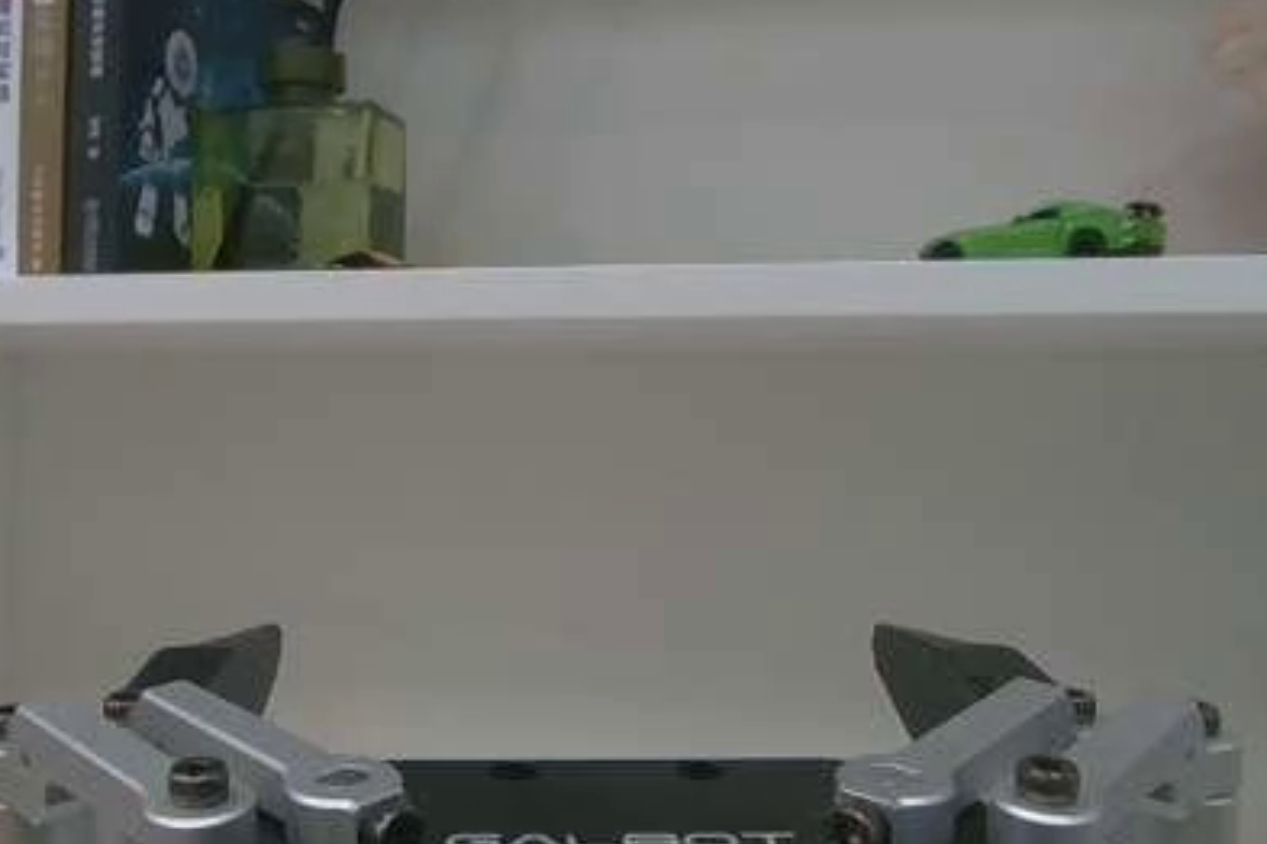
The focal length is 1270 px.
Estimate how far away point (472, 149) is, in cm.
68.3
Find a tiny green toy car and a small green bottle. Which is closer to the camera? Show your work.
Tiny green toy car: pixel (1065, 227), depth ≈ 43.0 cm
Small green bottle: pixel (298, 172), depth ≈ 57.0 cm
Depths: 43.0 < 57.0
Closer to the camera: tiny green toy car
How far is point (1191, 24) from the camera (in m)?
0.61
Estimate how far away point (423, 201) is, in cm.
68.7
